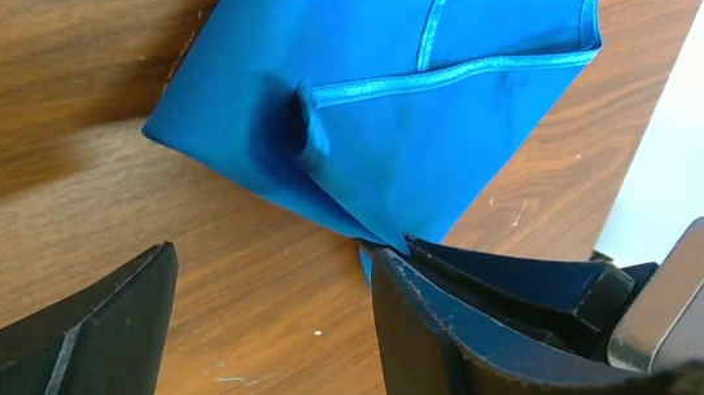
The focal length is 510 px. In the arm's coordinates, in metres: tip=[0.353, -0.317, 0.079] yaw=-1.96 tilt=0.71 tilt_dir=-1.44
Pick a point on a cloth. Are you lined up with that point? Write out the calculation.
Cloth: pixel (405, 21)
Going straight down, the gripper lands at: (175, 170)
Gap right in the image ~ 0.110 m
Gap up in the image ~ 0.044 m
Image right, in the arm's axes = (cos(yaw), sin(yaw)) = (cos(-1.96), sin(-1.96)) = (-0.379, -0.925)
Image up, in the arm's axes = (-sin(yaw), cos(yaw)) = (0.925, -0.379)
Move = gap right * image right + gap up * image up = 0.110 * (-0.379, -0.925) + 0.044 * (0.925, -0.379) = (-0.001, -0.118) m
Goal = tip + move = (0.353, -0.317) + (-0.001, -0.118) = (0.352, -0.435) m
Distance to move = sqrt((-0.001)**2 + (-0.118)**2) = 0.118 m
Lined up (within 0.02 m)? 0.118 >= 0.02, so no
